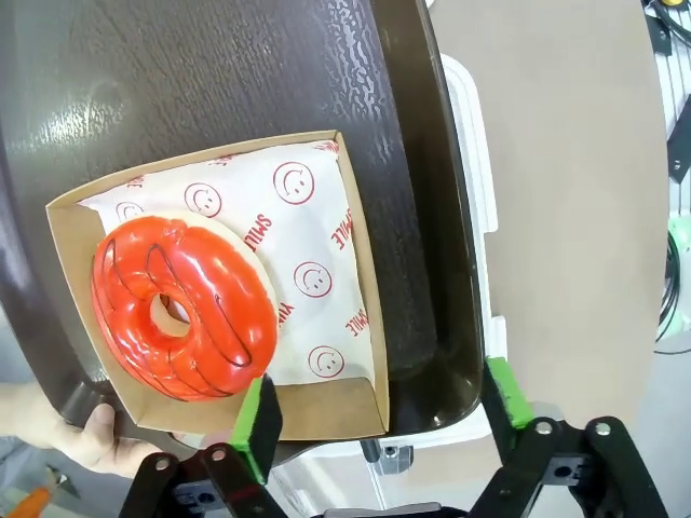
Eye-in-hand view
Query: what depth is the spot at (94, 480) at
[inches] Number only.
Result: 88.7
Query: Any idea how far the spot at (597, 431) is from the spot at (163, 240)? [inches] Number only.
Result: 6.2
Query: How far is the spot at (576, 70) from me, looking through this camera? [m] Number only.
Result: 0.317
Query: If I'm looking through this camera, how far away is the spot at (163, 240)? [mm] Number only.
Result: 140
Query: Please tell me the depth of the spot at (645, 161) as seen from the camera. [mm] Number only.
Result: 339
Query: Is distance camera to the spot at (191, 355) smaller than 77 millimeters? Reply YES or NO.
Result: NO.
